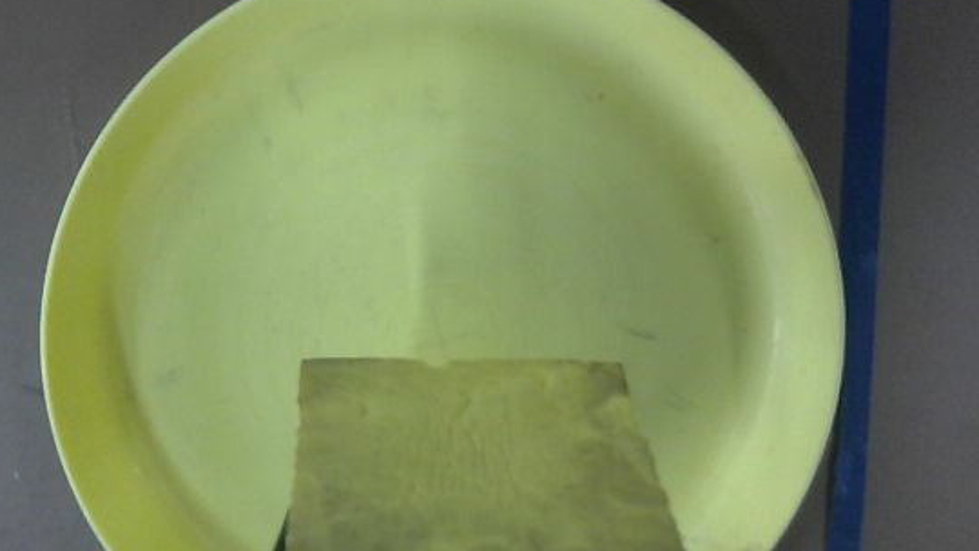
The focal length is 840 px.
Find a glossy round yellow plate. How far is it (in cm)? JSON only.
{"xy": [437, 151], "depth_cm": 19.9}
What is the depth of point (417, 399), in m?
0.151
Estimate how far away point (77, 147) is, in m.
0.200
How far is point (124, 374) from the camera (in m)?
0.205
